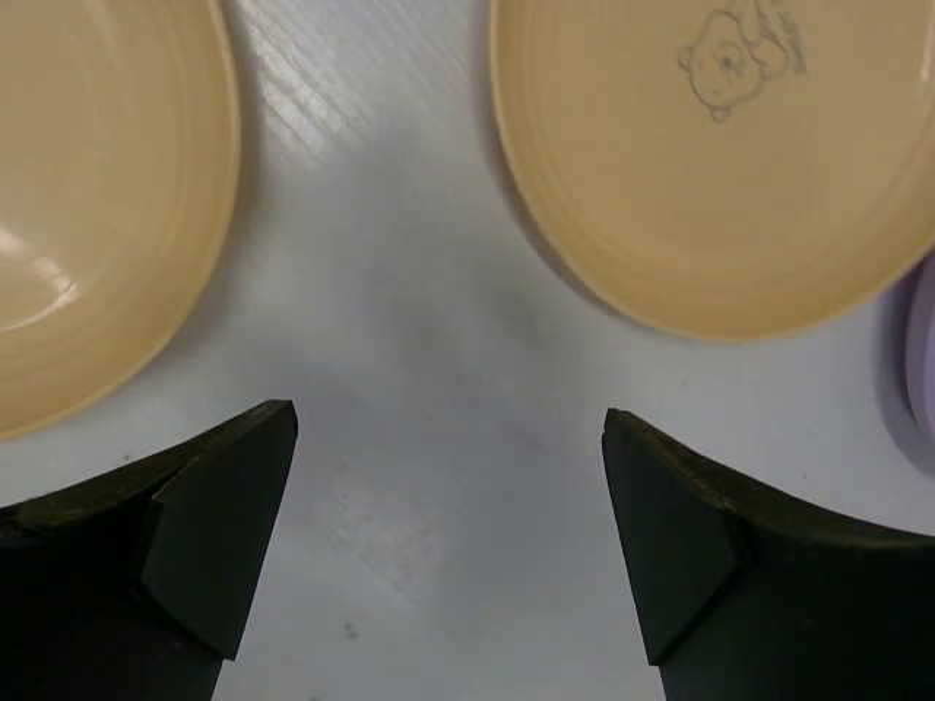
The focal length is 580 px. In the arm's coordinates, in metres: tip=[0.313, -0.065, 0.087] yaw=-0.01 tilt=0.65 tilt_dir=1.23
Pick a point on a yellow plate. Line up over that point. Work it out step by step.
Yellow plate: at (121, 117)
Where the gripper would land: (406, 351)
Gap right in the image ≈ -0.086 m
Gap up in the image ≈ 0.079 m
Image right, in the arm's axes = (cos(yaw), sin(yaw)) = (cos(-0.01), sin(-0.01)) = (1.000, -0.010)
Image up, in the arm's axes = (-sin(yaw), cos(yaw)) = (0.010, 1.000)
Move = gap right × image right + gap up × image up = -0.086 × (1.000, -0.010) + 0.079 × (0.010, 1.000) = (-0.085, 0.080) m
Goal = tip + move = (0.313, -0.065) + (-0.085, 0.080) = (0.228, 0.015) m
Length of the move = √((-0.085)² + 0.080²) = 0.117 m
Lined up already (within 0.02 m)? 0.117 ≥ 0.02, so no
